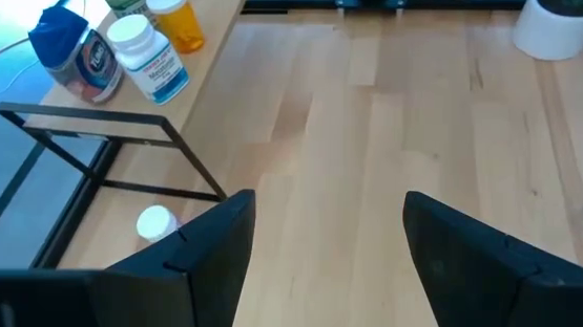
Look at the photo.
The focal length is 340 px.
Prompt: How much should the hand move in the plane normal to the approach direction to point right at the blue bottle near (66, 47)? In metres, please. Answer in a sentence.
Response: Aligning the claw with the blue bottle near (66, 47) in the gripper's frame takes 0.23 metres left and 0.04 metres up.

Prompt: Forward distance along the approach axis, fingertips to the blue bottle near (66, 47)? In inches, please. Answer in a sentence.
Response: The along-axis distance from the fingertips to the blue bottle near (66, 47) works out to 9 inches.

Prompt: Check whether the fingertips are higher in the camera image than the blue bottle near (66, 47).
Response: No.

